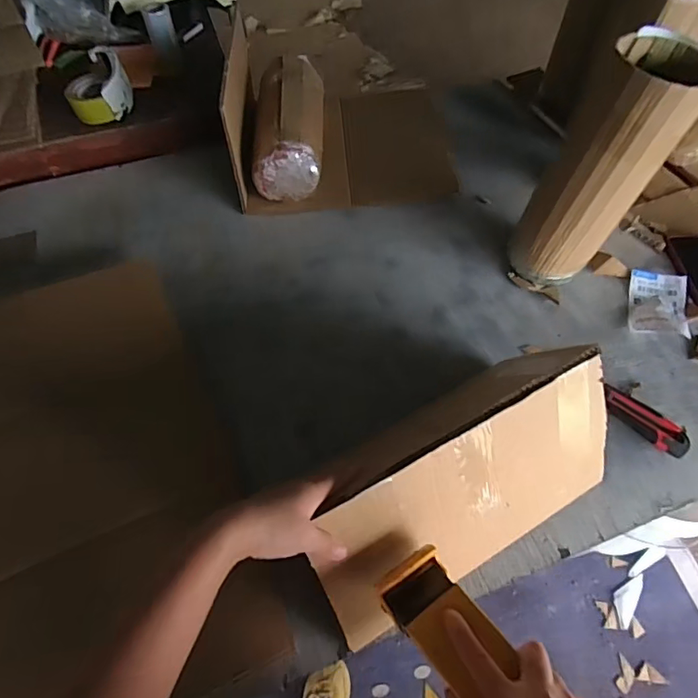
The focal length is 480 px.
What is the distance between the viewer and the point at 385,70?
231.9cm

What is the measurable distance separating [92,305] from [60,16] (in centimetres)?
64.9

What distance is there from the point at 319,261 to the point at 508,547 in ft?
1.670

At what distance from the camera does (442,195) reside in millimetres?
854

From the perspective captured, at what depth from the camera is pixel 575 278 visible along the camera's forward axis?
75.3 centimetres

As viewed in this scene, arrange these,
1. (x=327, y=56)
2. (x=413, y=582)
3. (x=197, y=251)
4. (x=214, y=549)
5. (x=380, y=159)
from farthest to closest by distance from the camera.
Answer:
(x=327, y=56), (x=380, y=159), (x=197, y=251), (x=413, y=582), (x=214, y=549)

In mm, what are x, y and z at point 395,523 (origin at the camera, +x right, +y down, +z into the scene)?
(42, 159, 433)

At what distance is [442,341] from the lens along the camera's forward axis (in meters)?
0.688

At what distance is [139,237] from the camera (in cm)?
84.6

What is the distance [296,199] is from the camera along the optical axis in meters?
0.859

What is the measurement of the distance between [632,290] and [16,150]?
1.070 metres

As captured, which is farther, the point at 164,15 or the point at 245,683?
the point at 164,15

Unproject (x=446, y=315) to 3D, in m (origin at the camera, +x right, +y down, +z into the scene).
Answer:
(0.146, -0.051, 0.722)

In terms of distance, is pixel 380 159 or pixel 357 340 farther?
pixel 380 159

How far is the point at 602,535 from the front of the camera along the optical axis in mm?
550

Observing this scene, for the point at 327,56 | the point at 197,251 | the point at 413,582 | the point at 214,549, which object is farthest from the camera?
the point at 327,56

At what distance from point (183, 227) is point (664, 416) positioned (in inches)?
31.30

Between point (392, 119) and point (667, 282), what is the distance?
587mm

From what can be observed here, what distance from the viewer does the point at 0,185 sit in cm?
88.0

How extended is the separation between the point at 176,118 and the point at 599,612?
1.478m

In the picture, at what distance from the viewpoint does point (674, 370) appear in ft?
2.181

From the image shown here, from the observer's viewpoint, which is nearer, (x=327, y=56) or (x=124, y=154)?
(x=124, y=154)

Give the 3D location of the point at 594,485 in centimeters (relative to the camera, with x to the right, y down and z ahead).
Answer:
(29.2, 16.3, 56.9)
